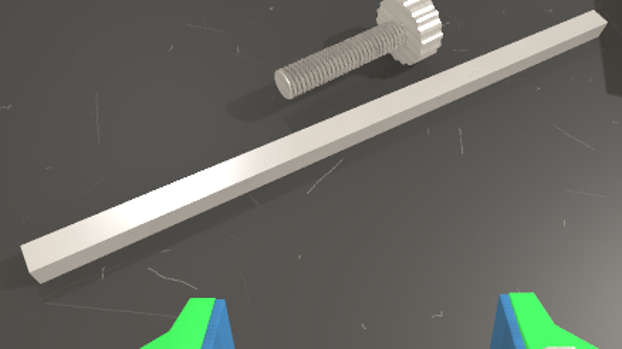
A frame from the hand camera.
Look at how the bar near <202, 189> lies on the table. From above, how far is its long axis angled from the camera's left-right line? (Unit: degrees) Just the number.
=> 29
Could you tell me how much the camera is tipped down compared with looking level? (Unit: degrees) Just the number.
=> 58
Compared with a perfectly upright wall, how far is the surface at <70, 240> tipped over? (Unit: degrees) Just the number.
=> 90
